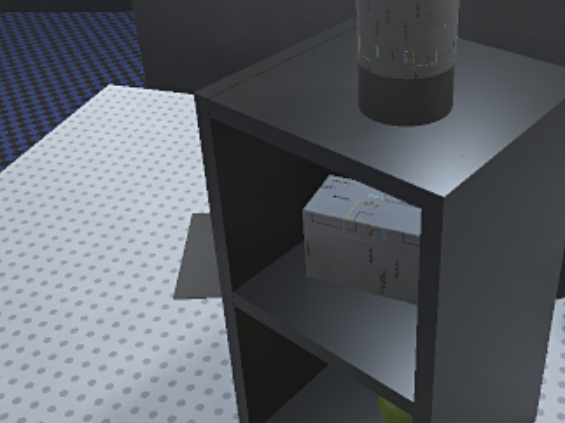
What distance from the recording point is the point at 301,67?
2.178 feet

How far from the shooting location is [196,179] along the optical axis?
1.334m

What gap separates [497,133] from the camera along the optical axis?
0.549 m

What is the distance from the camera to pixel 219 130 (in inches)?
25.52

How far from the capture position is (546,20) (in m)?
1.406

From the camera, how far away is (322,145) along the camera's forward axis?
0.551 m

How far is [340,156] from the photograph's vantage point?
54.2 cm
